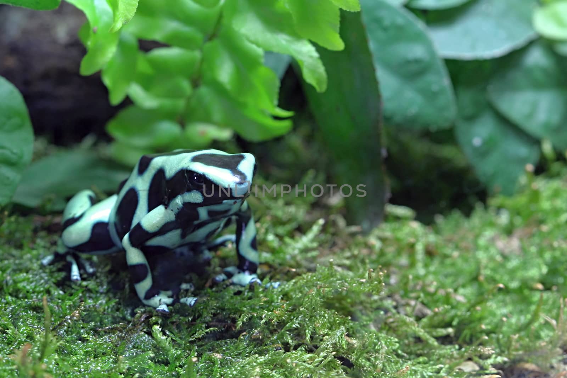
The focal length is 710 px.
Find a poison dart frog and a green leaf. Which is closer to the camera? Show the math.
Poison dart frog: pixel (166, 221), depth ≈ 10.3 cm
Green leaf: pixel (353, 122), depth ≈ 13.3 cm
Depths: 10.3 < 13.3
Closer to the camera: poison dart frog
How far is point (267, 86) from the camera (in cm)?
12.3
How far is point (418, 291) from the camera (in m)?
0.13
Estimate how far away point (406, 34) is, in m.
0.15
